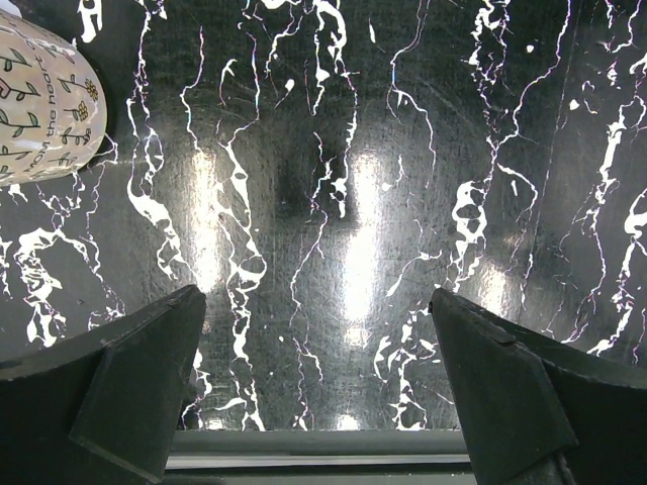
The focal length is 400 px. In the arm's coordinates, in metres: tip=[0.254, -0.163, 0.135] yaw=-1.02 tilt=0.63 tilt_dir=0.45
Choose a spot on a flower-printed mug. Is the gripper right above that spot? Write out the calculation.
Flower-printed mug: at (53, 100)
Spot straight below the gripper: (308, 230)
Error right in the picture ≈ -0.123 m
Error up in the picture ≈ 0.075 m
Picture right, in the arm's axes = (cos(yaw), sin(yaw)) = (cos(-1.02), sin(-1.02)) = (0.523, -0.852)
Picture up, in the arm's axes = (-sin(yaw), cos(yaw)) = (0.852, 0.523)
Move = error right × picture right + error up × picture up = -0.123 × (0.523, -0.852) + 0.075 × (0.852, 0.523) = (0.000, 0.144) m
Target = tip + move = (0.254, -0.163) + (0.000, 0.144) = (0.254, -0.019) m
Distance to move = √(0.000² + 0.144²) = 0.144 m
Lined up (within 0.02 m)? 0.144 ≥ 0.02, so no
